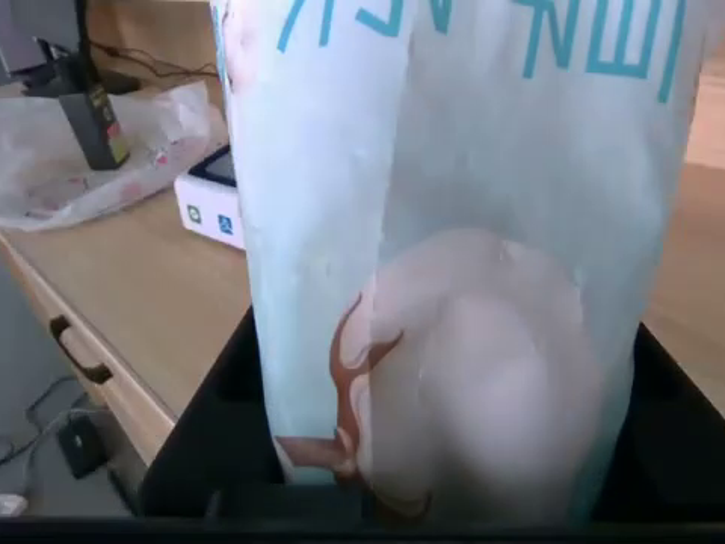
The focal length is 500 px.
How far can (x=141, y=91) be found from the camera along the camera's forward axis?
2.767 feet

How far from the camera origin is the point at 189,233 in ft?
1.392

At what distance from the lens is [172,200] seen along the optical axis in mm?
478

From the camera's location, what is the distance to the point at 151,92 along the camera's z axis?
2.708 feet
